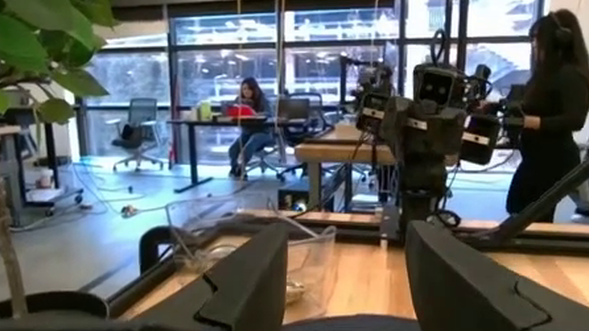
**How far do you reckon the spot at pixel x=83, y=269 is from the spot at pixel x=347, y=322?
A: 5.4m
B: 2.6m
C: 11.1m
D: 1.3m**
B

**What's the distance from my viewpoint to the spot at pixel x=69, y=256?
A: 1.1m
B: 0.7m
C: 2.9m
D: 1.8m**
C

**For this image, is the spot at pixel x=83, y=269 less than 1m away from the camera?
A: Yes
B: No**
B

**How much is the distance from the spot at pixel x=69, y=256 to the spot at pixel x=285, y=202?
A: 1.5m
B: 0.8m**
A

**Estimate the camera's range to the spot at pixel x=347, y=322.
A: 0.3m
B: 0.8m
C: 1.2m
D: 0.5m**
D

